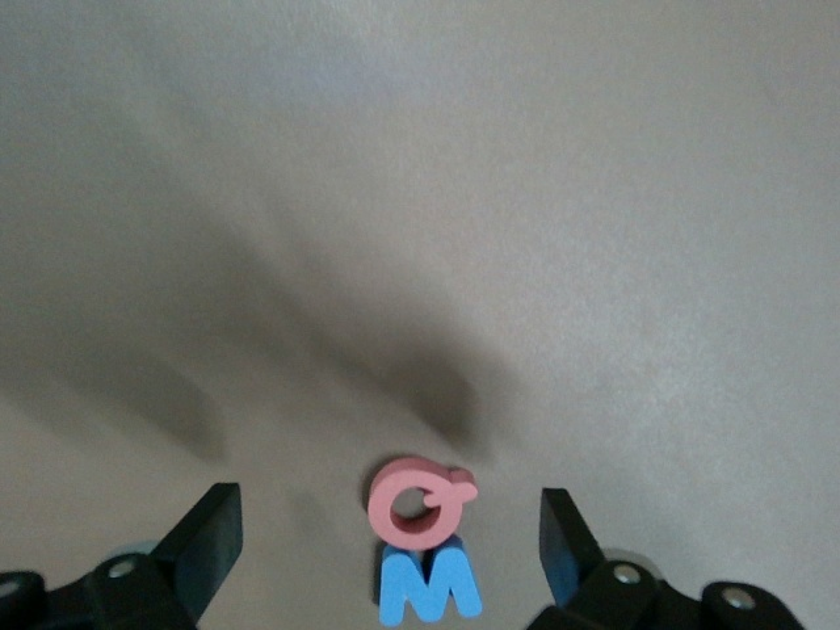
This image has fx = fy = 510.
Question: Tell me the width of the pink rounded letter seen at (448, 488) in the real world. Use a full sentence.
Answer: The breadth of the pink rounded letter seen at (448, 488) is about 33 millimetres.

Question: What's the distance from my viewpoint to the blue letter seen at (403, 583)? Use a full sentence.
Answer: The depth of the blue letter seen at (403, 583) is 184 millimetres.

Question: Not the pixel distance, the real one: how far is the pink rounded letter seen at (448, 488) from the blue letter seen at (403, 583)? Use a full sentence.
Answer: The Euclidean distance from the pink rounded letter seen at (448, 488) to the blue letter seen at (403, 583) measures 42 millimetres.

